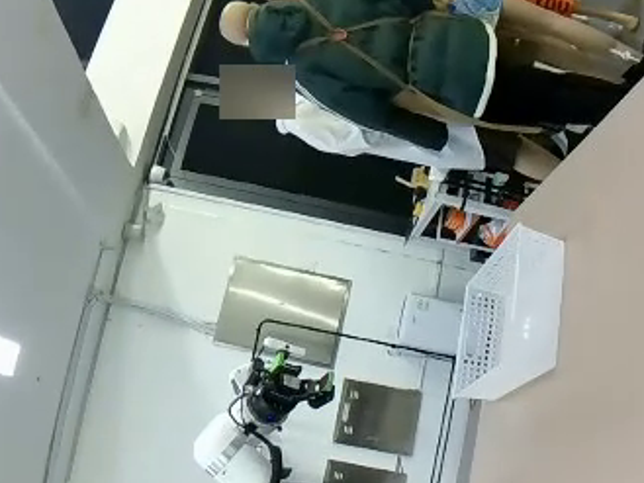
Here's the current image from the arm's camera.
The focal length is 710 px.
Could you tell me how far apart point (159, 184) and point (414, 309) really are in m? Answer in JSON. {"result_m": 1.72}
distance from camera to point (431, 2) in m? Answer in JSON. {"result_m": 2.33}
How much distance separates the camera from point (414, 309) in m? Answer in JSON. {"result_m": 4.20}
